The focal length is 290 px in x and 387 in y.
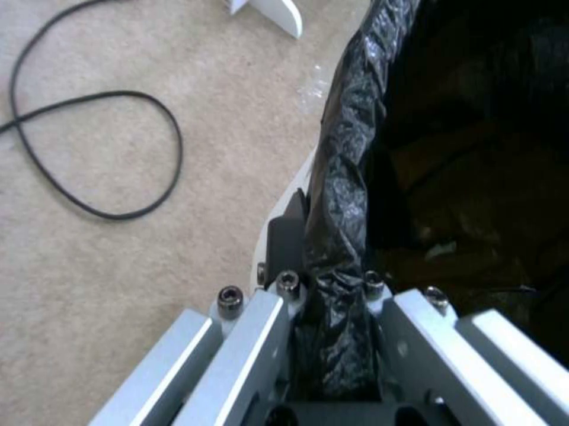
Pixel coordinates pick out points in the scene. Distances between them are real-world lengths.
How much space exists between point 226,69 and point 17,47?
1.154 ft

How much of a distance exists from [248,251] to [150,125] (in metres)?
0.24

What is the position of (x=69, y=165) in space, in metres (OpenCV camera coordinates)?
(-0.327, -0.055, 0.438)

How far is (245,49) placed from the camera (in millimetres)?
653

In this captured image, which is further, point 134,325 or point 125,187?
point 125,187

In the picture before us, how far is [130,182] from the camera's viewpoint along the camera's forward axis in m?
0.46

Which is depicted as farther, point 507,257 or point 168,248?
point 168,248

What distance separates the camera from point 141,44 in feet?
1.87

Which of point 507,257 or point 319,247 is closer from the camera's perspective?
point 319,247

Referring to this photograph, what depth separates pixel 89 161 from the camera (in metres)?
0.45

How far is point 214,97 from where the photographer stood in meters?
0.57

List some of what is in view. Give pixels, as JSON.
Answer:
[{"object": "crinkled bag", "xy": [343, 177]}]

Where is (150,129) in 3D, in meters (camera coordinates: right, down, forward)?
(-0.231, -0.110, 0.502)

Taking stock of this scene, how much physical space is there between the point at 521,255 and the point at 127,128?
0.54 m

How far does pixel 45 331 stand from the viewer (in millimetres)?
355

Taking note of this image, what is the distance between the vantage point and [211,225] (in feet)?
1.54

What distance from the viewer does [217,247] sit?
0.46m

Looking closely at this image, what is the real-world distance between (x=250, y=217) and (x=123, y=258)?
19.5cm
